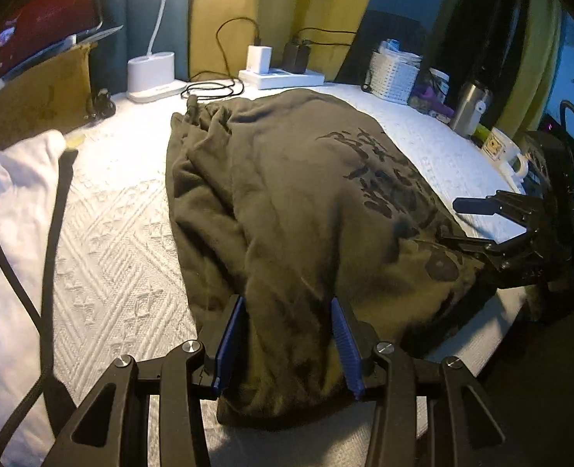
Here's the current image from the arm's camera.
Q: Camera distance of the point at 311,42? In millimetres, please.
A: 398 mm.
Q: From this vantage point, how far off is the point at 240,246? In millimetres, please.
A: 135 mm.
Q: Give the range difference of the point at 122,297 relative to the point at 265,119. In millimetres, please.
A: -105 mm.
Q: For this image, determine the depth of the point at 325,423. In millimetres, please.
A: 95 mm.
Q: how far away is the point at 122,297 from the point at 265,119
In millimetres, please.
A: 202 mm.
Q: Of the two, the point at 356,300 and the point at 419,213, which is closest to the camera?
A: The point at 356,300.
